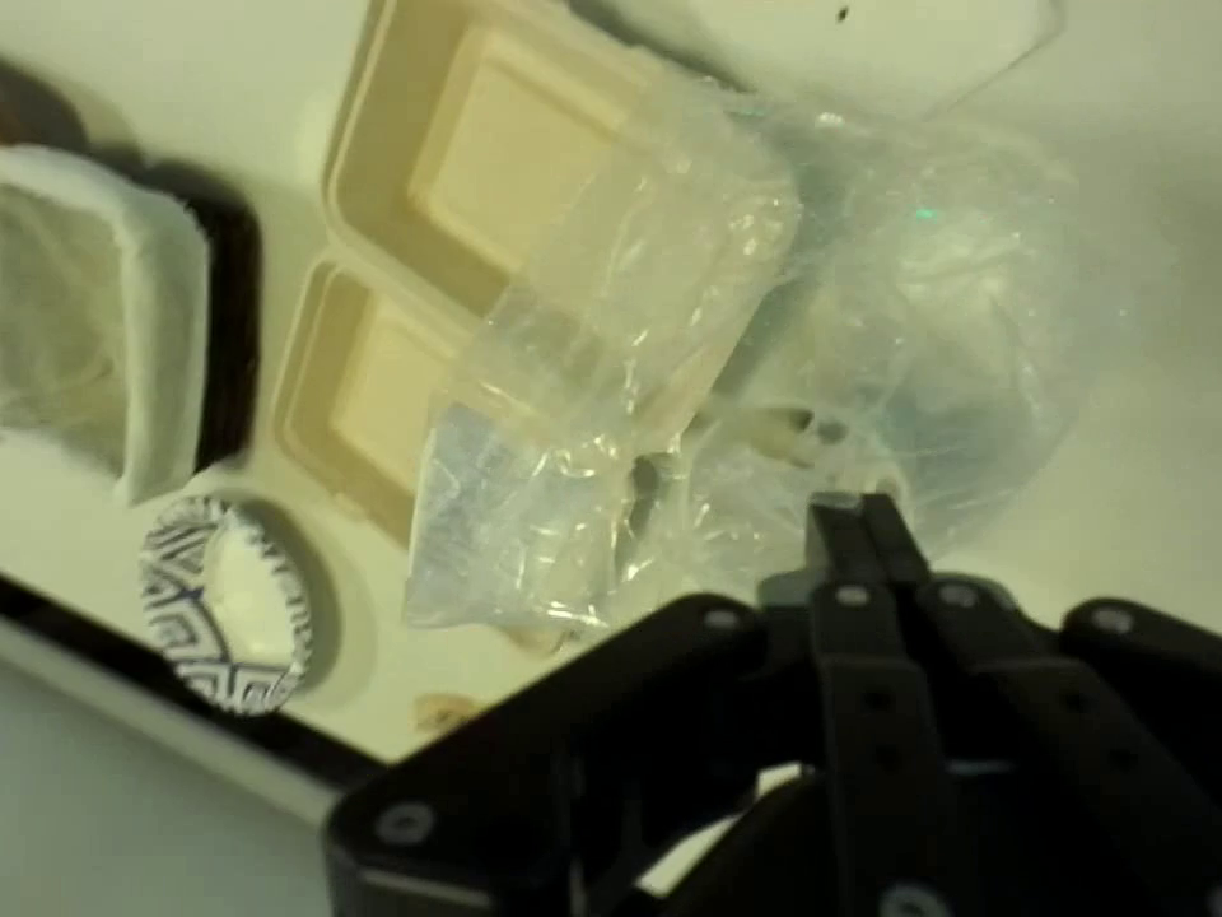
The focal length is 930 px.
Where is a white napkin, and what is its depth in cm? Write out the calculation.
Position in the image: (87, 243)
Edges: (87, 161), (87, 465)
Size in pixels = 465 - 161 = 304 px
Physical size ~ 18.7 cm
Depth = focal length * physical size / size in pixels = 930 * 18.7 / 304 = 57.2 cm
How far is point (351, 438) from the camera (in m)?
0.582
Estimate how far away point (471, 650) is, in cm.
58.8
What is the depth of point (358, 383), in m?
0.567
